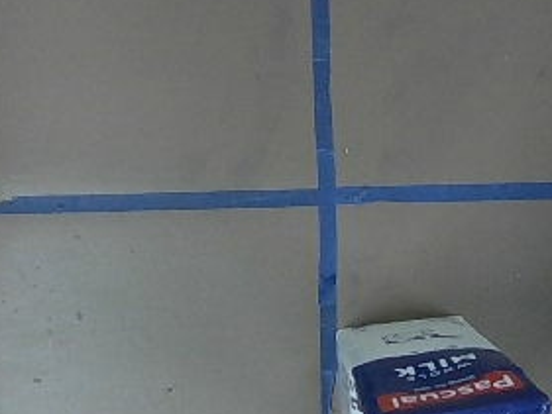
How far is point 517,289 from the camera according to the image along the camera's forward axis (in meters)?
0.521

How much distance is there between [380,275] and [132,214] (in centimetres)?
14.5

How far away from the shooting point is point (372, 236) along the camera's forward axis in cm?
52.1

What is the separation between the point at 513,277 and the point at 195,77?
0.215m

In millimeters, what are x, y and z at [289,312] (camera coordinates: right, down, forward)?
(8, 62, 525)

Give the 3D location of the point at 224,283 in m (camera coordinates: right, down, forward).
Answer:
(-0.029, 0.044, 0.524)

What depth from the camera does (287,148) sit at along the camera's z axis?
0.519 meters

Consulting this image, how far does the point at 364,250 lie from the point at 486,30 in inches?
5.60

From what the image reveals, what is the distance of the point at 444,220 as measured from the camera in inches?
20.46

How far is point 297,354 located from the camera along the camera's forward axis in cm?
52.6

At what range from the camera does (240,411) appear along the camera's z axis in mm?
529

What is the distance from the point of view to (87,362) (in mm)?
529

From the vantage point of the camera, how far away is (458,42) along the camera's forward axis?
513mm

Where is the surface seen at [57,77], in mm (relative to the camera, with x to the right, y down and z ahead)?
(-120, -71, 519)

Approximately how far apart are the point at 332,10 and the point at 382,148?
81 millimetres

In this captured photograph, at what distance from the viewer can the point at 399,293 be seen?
1.716 feet

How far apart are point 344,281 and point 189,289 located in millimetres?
89

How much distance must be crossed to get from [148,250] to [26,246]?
0.068 metres
